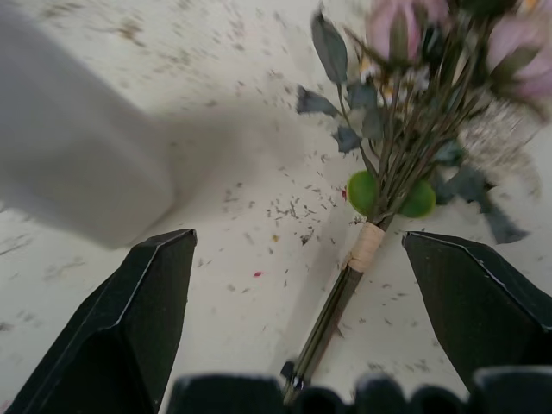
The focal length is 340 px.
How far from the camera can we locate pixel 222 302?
0.18m

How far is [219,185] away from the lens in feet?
0.66

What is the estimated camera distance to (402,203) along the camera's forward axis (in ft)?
0.57

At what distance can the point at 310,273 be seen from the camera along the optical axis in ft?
0.63

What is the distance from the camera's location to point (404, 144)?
0.574 ft

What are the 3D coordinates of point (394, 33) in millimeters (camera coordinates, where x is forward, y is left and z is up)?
(164, -59, 84)

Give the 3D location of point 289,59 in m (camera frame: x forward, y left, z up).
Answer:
(0.225, -0.011, 0.097)

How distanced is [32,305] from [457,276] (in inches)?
8.03

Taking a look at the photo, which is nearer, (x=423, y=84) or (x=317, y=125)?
(x=423, y=84)

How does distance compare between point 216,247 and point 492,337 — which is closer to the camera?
point 492,337

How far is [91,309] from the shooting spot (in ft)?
0.20

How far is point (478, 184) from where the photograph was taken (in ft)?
0.59

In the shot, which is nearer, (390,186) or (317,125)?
(390,186)

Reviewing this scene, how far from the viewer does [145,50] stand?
22.4 centimetres

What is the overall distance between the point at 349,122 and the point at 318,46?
50mm

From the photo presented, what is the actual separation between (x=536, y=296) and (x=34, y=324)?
215 mm

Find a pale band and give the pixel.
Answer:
(369, 245)

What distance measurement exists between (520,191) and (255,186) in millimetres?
158
